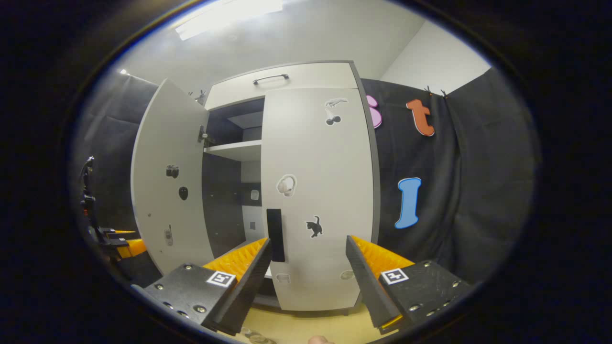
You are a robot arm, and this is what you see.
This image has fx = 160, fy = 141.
Farther one, the point at (342,269) or the point at (220,241)? Answer: point at (220,241)
What depth would a depth sensor at the camera report for the point at (260,111) in centimetres? Answer: 48.7
Would you say the point at (393,165) sits under 100 centimetres away from the camera? Answer: yes
what's the gap in depth from the point at (373,145) to the point at (362,67)
(Unit: centimetres) Answer: 113.8
what is distance between the point at (192,145) and the point at (220,241)
(Unit: centimetres) Answer: 41.0
Tell me the distance from the viewpoint to the point at (192,145). (Unit: centimetres) Answer: 37.4
How much distance lies between the point at (342,269) and the point at (362,67), point to point in centimetres? Answer: 234.2
